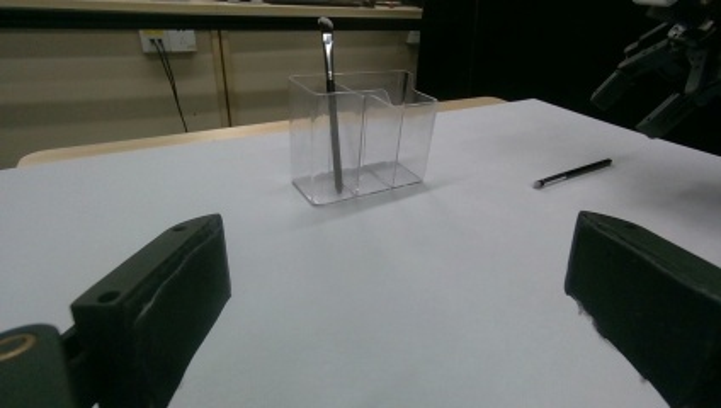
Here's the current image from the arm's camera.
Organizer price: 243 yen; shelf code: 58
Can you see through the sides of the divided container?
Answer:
Yes, it's transparent.
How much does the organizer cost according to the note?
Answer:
243 yen
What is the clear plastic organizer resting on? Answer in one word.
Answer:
Table
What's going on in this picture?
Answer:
A gripper's dark jaws face a white table holding a clear divided organizer with a brush standing in it, while another slim dark brush-like stick lies to the right.
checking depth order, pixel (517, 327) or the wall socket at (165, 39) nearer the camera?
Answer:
pixel (517, 327)
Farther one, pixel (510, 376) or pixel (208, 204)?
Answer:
pixel (208, 204)
